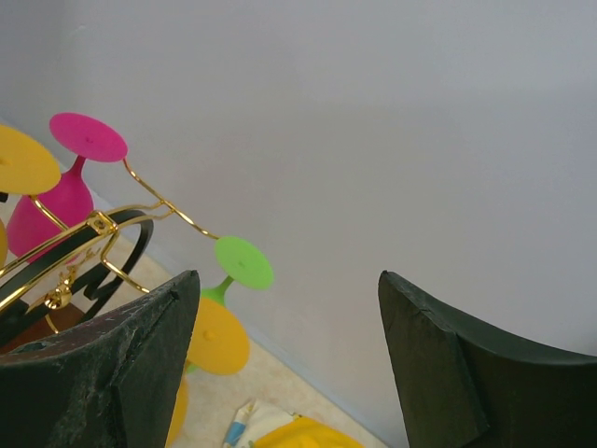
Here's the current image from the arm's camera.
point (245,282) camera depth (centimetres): 37.5
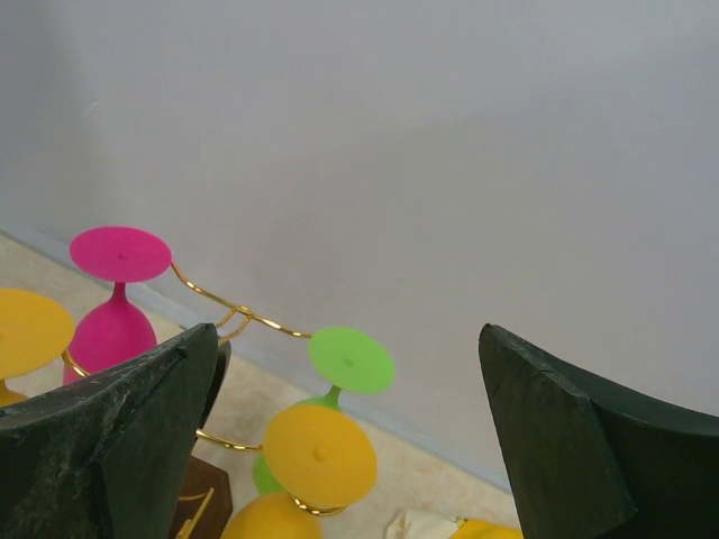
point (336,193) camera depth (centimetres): 52.4
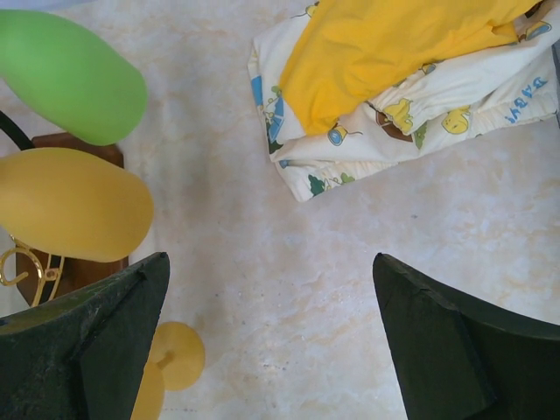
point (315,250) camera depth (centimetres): 38.2
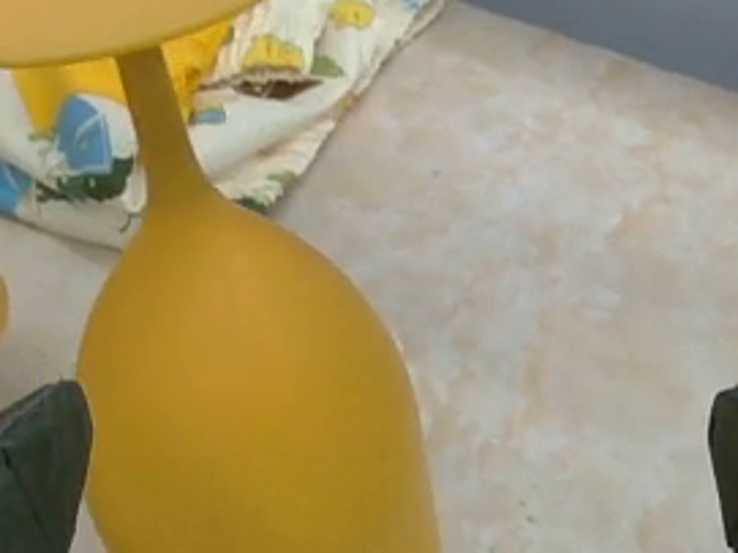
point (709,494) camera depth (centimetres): 42.3
